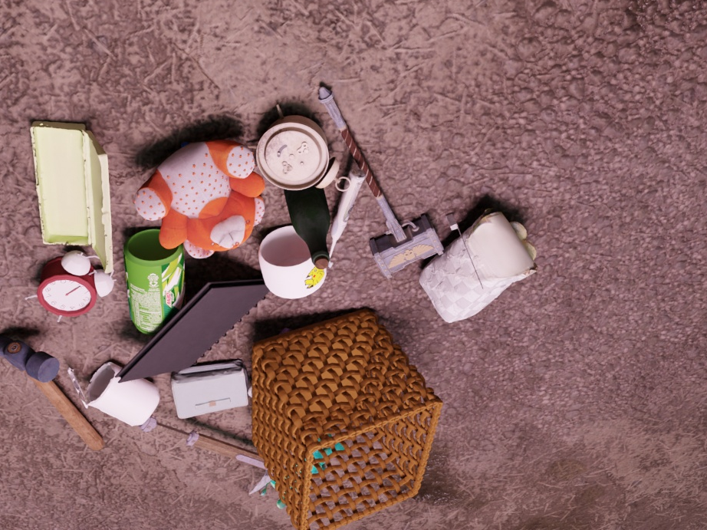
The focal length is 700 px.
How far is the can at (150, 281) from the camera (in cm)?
101.7
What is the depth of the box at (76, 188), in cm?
92.1
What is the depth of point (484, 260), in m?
1.01
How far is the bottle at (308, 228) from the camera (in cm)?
92.5
